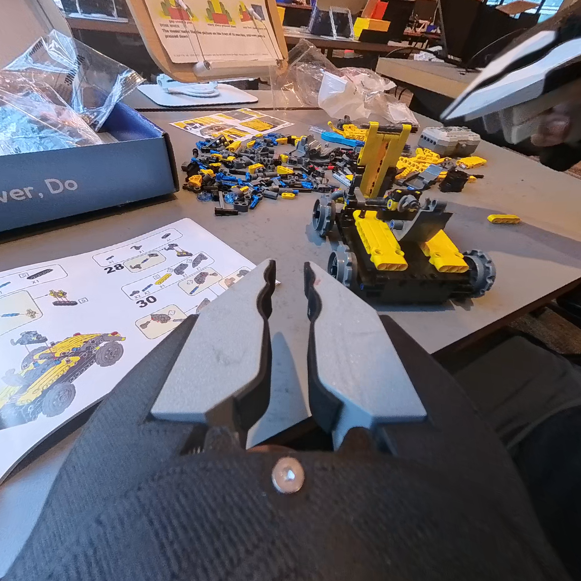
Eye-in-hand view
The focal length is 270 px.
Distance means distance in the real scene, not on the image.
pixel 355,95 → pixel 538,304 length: 19 inches.
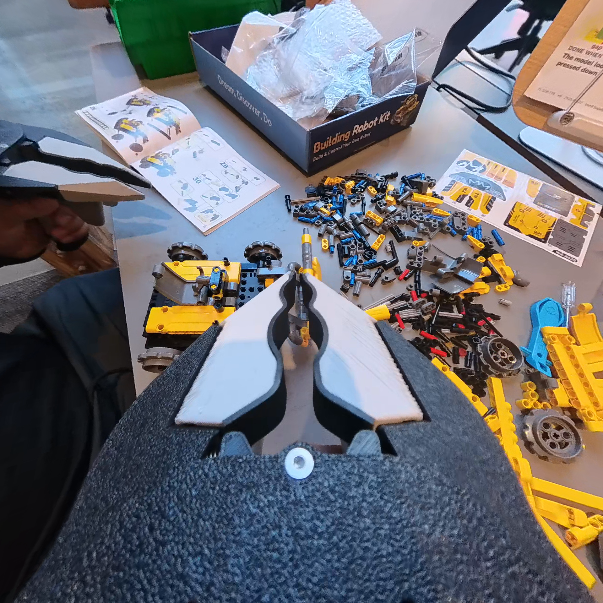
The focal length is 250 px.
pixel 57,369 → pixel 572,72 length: 26 inches.
